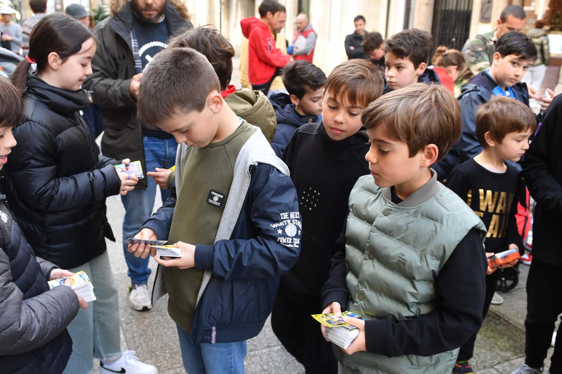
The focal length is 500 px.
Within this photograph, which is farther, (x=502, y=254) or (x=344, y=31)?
(x=344, y=31)

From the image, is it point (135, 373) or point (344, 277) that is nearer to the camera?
point (344, 277)

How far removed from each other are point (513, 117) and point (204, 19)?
32061 millimetres

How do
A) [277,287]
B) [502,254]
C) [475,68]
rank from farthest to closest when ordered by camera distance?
1. [475,68]
2. [502,254]
3. [277,287]

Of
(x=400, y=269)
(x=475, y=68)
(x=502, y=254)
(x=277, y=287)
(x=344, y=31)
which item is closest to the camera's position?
(x=400, y=269)

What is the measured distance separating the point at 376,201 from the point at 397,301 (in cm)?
37

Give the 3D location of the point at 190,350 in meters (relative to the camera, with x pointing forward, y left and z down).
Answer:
(2.17, 0.40, 0.72)

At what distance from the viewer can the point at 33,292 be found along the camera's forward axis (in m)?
1.74

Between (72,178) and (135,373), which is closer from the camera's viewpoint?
(72,178)

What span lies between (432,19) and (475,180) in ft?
37.3

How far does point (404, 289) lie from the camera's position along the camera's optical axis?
1708 millimetres

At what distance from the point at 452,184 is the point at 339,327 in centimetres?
140

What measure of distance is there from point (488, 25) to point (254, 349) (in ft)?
32.4

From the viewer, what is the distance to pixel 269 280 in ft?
6.59

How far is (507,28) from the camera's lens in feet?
18.2

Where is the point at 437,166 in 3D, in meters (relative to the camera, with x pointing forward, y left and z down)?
(3.00, -0.92, -0.12)

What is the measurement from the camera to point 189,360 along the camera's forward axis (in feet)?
7.18

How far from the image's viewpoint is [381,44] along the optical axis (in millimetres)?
7323

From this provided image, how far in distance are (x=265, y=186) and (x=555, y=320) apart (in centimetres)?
194

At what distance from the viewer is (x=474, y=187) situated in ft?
8.86

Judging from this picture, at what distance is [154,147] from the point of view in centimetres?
353

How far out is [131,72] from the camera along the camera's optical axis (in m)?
3.51

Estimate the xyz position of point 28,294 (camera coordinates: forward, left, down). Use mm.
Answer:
(1710, 889, 378)
